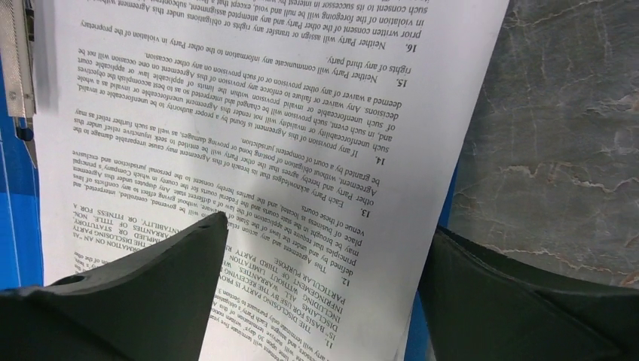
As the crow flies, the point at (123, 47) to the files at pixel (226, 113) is 6.3 centimetres.
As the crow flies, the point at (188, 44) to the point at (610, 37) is 18.5 centimetres.
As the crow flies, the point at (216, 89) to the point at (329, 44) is 5.8 centimetres.
